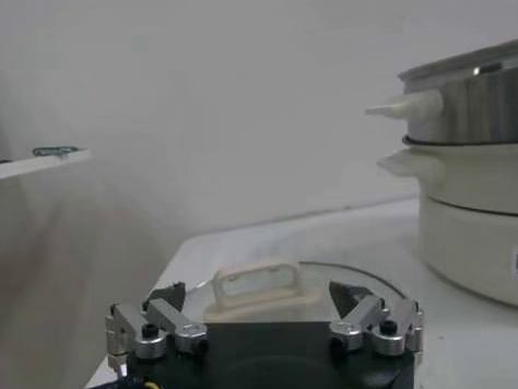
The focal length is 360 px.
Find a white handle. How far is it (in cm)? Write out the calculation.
Position in the image: (227, 302)
Edges: (214, 291), (301, 275)
Apparent span = √((301 - 214)² + (291 - 275)²) = 88 px
Physical span ≈ 8.6 cm
Depth = focal length · physical span / apparent span = 360 · 8.6 / 88 = 35.2 cm
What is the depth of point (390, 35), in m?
0.62
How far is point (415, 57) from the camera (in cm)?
62.8
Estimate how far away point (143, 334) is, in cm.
15.6
